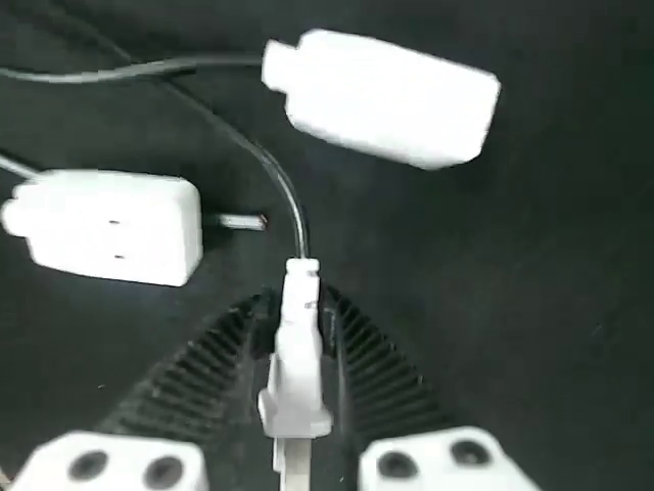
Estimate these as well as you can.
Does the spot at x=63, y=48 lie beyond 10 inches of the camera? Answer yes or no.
No.

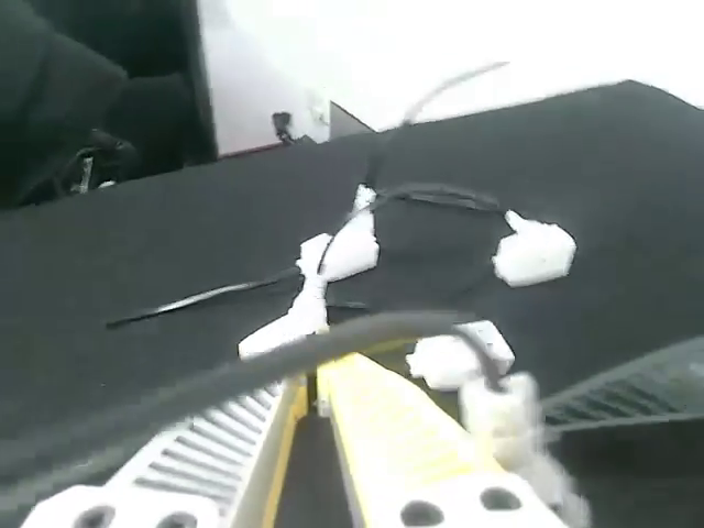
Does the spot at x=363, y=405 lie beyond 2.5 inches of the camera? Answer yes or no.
Yes.

